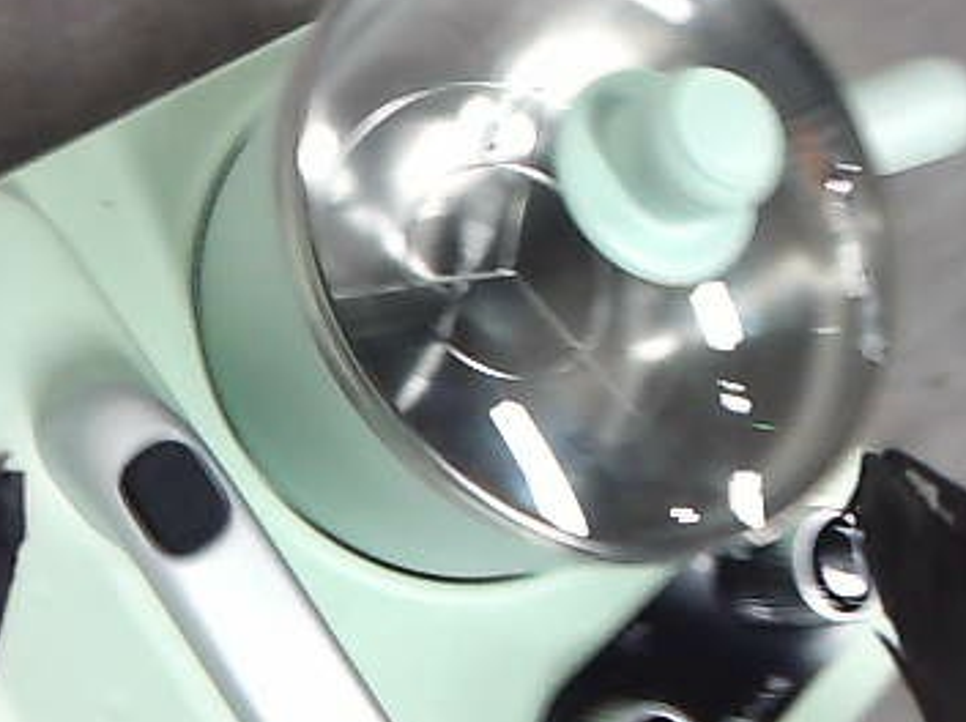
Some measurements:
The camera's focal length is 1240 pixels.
Along the approach direction, how far must the gripper still advance to reach the green knob located at (669, 170) in cm? Use a full sentence.
The remaining forward travel before the fingers are even with the green knob located at (669, 170) is 12.7 centimeters.
Could you tell me how far to the left or right the green knob located at (669, 170) is from the fingers in cm? Use a full sentence.
The arm's lateral step to align the jaws with the green knob located at (669, 170) is 4.3 centimeters right.
